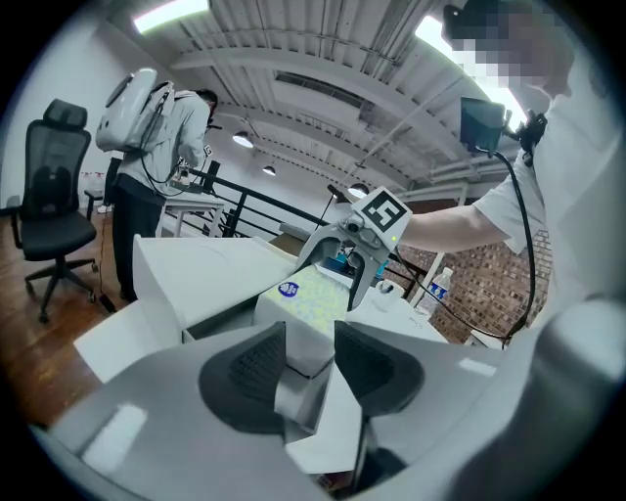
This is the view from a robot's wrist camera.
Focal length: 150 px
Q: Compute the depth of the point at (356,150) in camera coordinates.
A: 293.7 centimetres
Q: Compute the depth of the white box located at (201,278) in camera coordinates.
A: 12.7 centimetres
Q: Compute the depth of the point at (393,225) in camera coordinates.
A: 20.3 centimetres
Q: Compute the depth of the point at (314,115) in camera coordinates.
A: 222.4 centimetres
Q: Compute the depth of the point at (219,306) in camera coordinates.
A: 11.0 centimetres
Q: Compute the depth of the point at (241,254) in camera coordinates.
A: 22.6 centimetres
